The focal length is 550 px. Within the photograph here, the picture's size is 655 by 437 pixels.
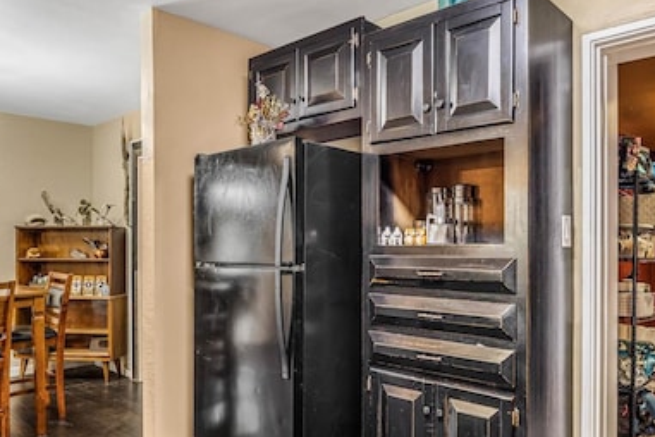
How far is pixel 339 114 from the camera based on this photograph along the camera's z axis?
2940mm

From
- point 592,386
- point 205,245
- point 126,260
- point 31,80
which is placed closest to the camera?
point 592,386

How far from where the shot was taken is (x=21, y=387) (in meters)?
4.43

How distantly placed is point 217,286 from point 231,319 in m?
0.20

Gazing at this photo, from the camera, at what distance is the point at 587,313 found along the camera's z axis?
237cm

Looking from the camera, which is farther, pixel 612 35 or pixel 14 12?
pixel 14 12

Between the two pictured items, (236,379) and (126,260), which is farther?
(126,260)

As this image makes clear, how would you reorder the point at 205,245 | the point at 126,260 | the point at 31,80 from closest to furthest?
the point at 205,245, the point at 31,80, the point at 126,260

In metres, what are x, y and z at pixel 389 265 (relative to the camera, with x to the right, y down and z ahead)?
(0.29, 0.22, 2.54)

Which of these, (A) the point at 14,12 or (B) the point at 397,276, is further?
(A) the point at 14,12

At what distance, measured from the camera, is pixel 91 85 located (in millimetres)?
4656

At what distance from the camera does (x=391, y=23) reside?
325 cm

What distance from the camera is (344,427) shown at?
103 inches

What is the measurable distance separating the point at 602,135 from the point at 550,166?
0.35m

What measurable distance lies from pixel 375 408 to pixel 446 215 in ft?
3.22

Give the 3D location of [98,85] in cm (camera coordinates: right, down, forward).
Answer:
(-190, -109, 466)

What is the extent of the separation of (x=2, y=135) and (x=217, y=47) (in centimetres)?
323

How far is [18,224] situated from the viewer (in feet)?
18.0

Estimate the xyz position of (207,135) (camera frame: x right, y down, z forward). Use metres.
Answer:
(-0.73, -0.49, 3.36)

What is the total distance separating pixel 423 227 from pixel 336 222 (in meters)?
0.46

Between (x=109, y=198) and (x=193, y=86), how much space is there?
3.08m

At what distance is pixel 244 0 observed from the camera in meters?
3.07

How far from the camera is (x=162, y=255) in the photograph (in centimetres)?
309
